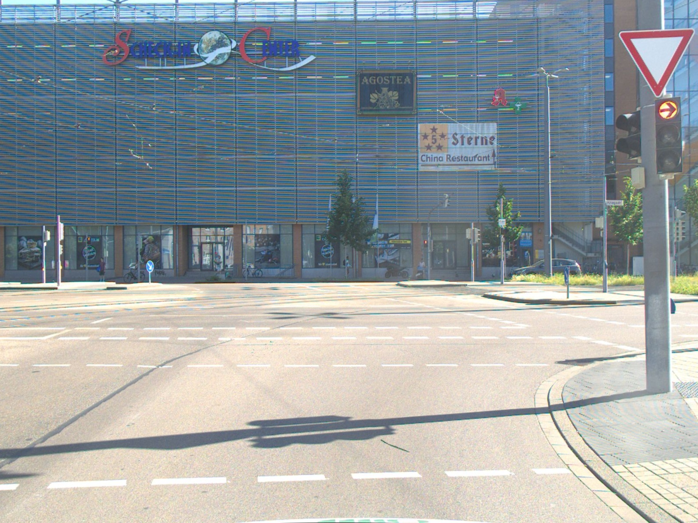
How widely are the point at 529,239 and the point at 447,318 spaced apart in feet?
158

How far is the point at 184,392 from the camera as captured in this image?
797 cm

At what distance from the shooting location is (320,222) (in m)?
62.5

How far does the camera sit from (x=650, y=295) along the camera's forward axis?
24881 mm

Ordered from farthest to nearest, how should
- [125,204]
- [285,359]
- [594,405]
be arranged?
[125,204]
[285,359]
[594,405]

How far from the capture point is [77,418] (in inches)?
260

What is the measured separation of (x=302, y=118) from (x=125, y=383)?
55.8 m

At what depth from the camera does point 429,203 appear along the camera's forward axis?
6264 centimetres

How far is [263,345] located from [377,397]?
4366 millimetres

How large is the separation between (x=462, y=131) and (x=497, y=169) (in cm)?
450

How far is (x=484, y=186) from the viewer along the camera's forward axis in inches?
2464

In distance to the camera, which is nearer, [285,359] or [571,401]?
[571,401]

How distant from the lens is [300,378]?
9.03 metres

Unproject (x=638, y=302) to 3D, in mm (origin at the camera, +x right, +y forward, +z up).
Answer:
(9179, 22511, -1238)

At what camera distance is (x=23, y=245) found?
6300 centimetres

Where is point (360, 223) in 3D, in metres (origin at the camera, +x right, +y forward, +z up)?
(0.84, 53.66, 2.78)

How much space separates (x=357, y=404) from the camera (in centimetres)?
756

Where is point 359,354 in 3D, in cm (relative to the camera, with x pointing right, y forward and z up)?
(16, 1125, -141)

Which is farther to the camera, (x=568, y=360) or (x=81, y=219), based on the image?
(x=81, y=219)

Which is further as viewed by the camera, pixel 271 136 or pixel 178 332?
pixel 271 136

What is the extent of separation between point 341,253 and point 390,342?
166 feet

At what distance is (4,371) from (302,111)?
181 ft

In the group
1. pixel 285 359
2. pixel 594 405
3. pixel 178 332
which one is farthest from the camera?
pixel 178 332
